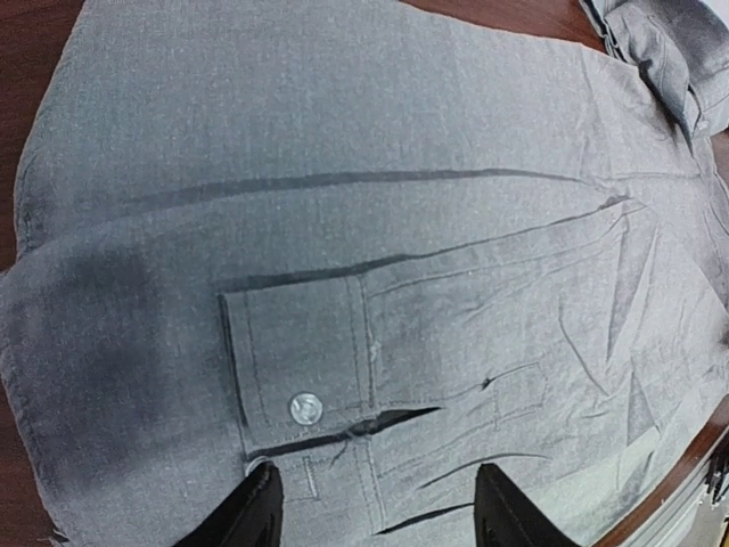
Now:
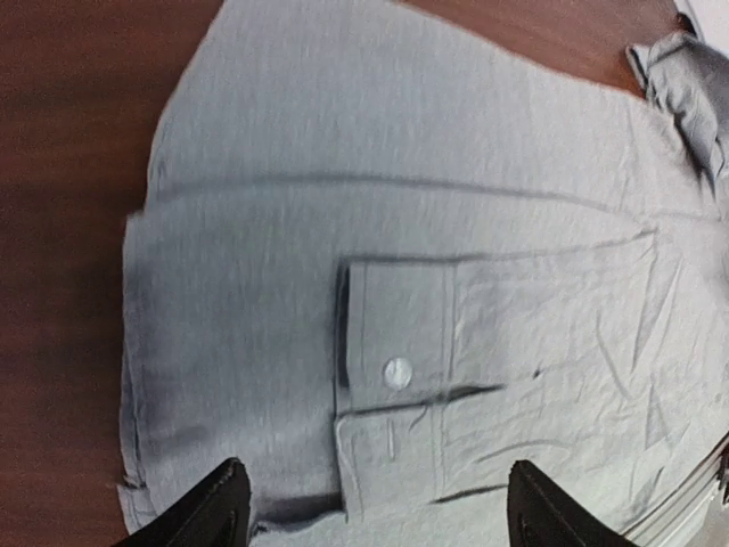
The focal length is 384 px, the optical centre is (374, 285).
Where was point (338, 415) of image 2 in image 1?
[248, 456]
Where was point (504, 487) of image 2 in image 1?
[459, 507]
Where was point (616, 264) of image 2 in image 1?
[579, 243]
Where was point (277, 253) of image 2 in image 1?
[148, 291]
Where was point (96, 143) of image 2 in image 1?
out of view
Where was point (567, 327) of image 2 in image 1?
[521, 325]
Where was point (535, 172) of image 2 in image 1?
[466, 147]
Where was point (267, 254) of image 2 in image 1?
[138, 293]
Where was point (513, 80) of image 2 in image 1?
[432, 41]
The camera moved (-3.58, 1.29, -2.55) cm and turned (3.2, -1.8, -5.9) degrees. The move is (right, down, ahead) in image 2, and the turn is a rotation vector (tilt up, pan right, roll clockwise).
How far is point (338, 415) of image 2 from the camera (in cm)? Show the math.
Match in image 1: (248, 456)
Lens distortion: too large to triangulate
Estimated depth: about 15.0 cm
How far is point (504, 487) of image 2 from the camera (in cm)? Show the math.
Match in image 1: (459, 507)
Lens distortion: too large to triangulate
Estimated depth: about 18.2 cm
